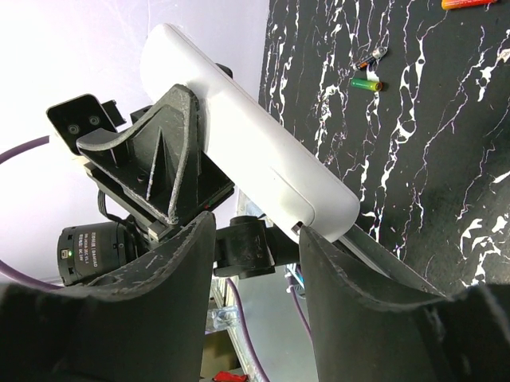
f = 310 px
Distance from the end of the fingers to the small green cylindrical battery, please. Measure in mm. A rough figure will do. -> 279 millimeters
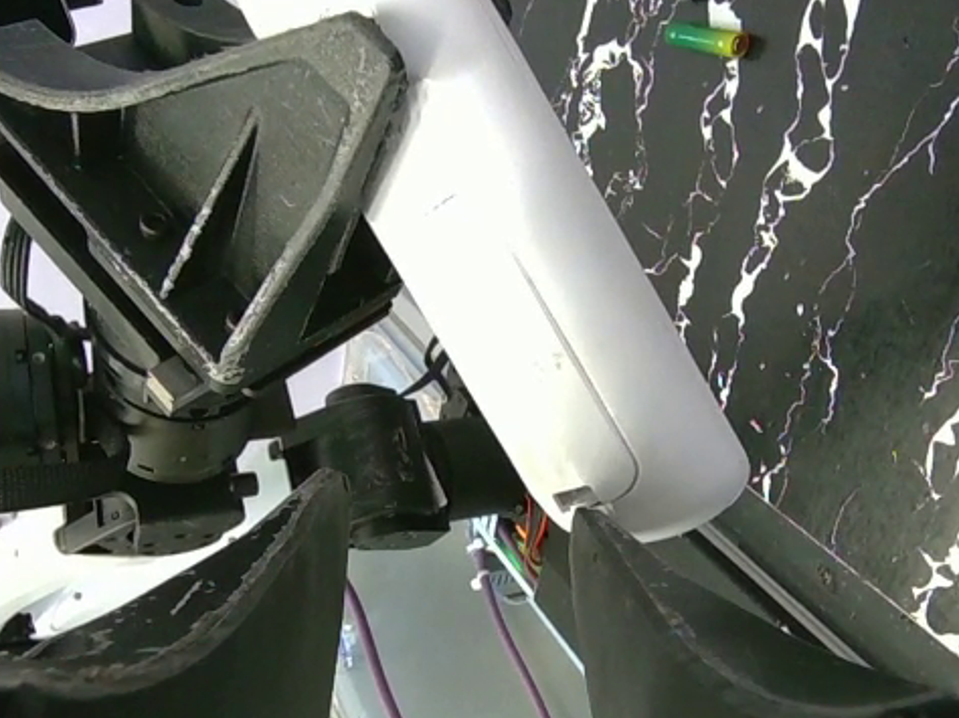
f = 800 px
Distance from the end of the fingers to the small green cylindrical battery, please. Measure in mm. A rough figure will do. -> 279 millimeters
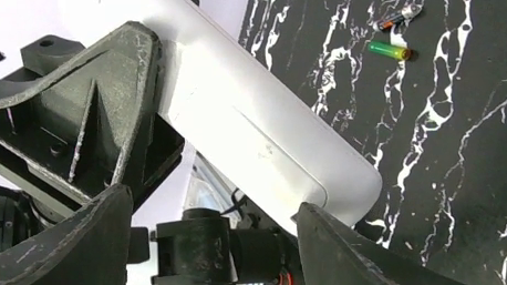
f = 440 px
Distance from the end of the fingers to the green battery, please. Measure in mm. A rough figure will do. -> 300 millimeters
